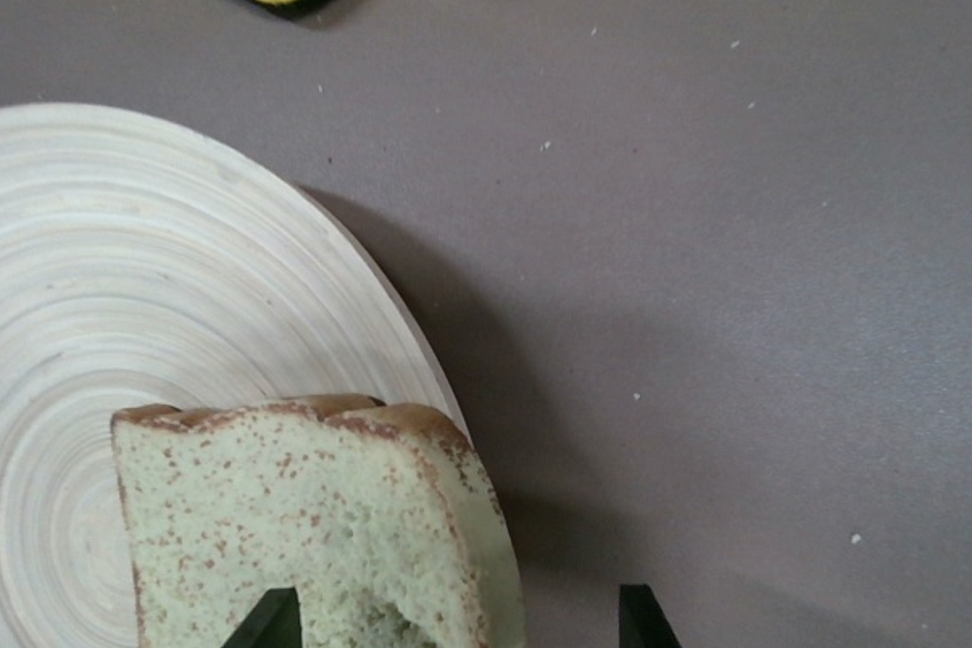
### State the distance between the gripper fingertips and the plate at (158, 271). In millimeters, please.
148 millimeters

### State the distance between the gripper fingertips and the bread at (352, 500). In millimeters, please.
40 millimeters

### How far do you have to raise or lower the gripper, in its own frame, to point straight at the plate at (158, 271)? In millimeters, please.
up by 90 millimeters

